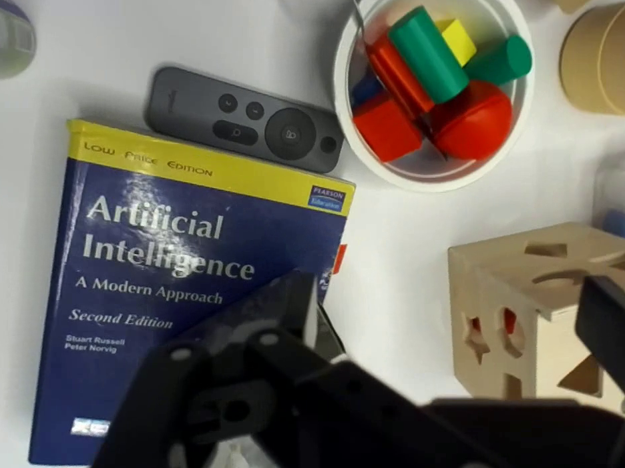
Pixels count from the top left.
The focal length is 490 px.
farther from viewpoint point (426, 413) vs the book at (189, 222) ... the book at (189, 222)
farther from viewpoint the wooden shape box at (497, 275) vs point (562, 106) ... point (562, 106)
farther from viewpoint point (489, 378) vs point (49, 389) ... point (489, 378)
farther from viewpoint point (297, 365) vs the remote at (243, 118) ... the remote at (243, 118)
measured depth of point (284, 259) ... 14 inches
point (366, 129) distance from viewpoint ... 13 inches
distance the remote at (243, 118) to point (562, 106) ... 11 inches
